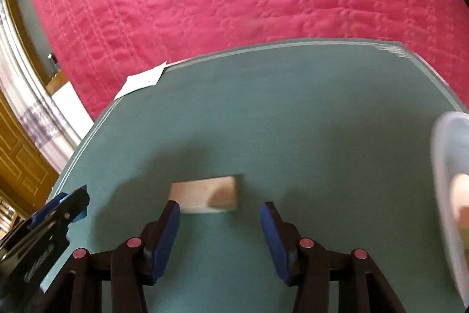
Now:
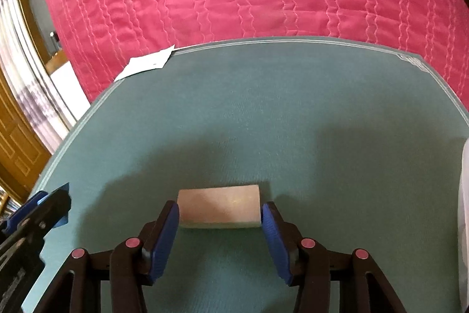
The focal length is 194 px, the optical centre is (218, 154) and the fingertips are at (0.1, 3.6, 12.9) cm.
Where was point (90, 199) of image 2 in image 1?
[99, 202]
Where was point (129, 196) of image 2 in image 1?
[132, 195]
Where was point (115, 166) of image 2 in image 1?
[118, 174]
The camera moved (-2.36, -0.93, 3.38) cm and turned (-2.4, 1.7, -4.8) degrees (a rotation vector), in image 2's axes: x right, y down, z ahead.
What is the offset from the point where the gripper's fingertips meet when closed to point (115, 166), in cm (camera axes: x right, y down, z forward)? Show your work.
In image 1: (118, 174)
Lens distortion: too large to triangulate
Estimated depth ≈ 19.9 cm
Right of the camera ≈ -11.8 cm
Down from the camera ≈ 1.4 cm
From the fingertips = (right, down, depth) - fingertips = (-11.8, 1.4, 19.9) - (0.1, 3.6, 12.9) = (-11.9, -2.2, 7.0) cm
Would closing now pinch that exact spot? no
